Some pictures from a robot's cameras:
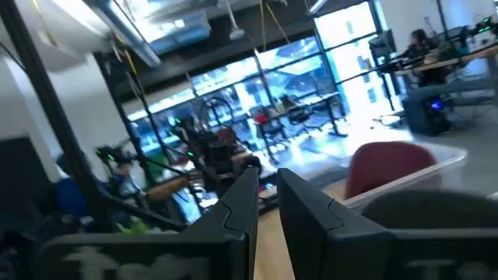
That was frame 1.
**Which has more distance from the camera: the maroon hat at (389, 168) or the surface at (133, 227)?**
the surface at (133, 227)

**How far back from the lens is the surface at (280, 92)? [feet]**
about 15.5ft

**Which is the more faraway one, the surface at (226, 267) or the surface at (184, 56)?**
the surface at (184, 56)

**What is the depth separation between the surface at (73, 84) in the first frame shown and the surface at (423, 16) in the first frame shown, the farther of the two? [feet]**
about 2.9ft

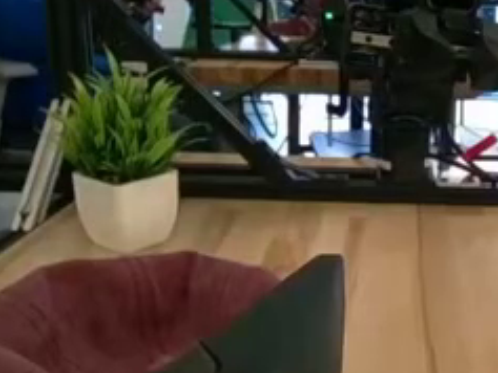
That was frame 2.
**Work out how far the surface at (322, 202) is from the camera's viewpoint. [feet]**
about 2.5ft

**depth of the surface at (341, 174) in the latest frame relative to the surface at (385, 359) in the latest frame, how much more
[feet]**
about 1.1ft

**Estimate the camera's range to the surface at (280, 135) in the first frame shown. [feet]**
about 15.6ft

